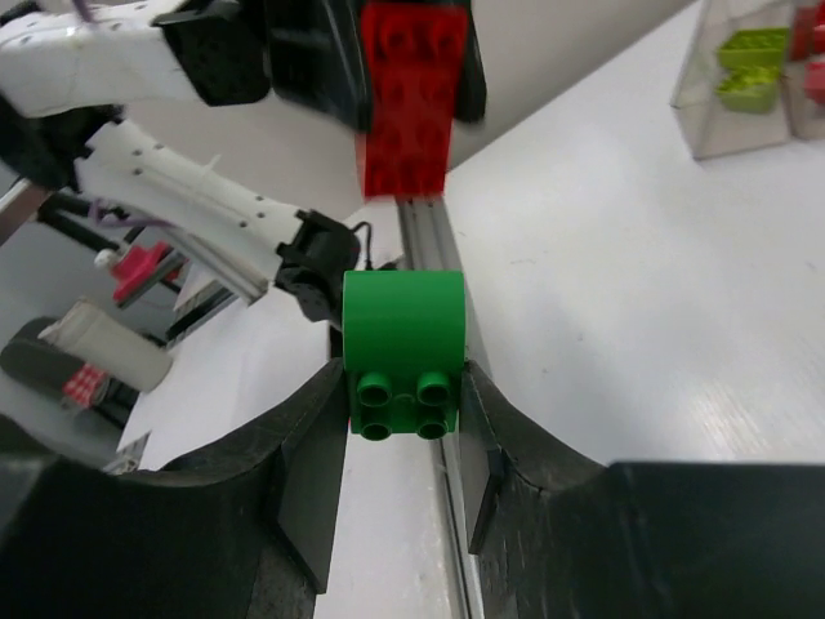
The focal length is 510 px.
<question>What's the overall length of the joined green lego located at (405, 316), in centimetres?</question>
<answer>about 4 centimetres</answer>
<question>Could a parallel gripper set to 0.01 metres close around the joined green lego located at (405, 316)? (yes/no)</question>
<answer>no</answer>
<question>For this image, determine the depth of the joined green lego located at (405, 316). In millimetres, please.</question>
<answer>about 128 millimetres</answer>
